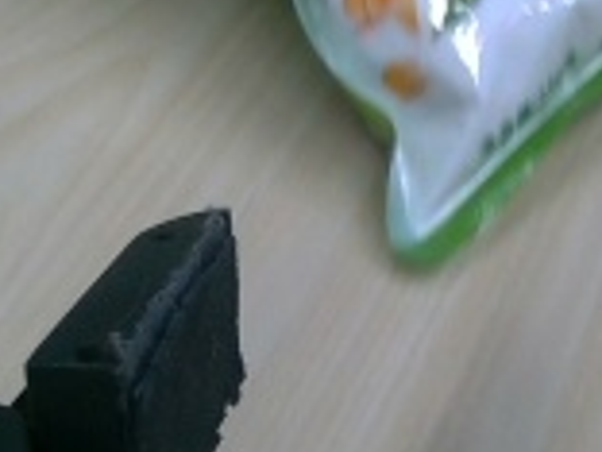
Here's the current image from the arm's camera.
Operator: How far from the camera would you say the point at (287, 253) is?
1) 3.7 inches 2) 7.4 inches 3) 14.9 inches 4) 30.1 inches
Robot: 2) 7.4 inches
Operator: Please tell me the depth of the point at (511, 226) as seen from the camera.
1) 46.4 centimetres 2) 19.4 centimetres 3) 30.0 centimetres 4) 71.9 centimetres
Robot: 2) 19.4 centimetres
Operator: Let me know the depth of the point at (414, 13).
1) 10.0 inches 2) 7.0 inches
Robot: 2) 7.0 inches
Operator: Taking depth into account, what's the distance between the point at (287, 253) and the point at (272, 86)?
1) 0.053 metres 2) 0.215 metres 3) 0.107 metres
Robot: 1) 0.053 metres
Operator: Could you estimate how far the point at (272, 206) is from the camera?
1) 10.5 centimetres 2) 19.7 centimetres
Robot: 2) 19.7 centimetres
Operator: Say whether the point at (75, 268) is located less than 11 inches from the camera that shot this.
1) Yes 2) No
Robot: 1) Yes
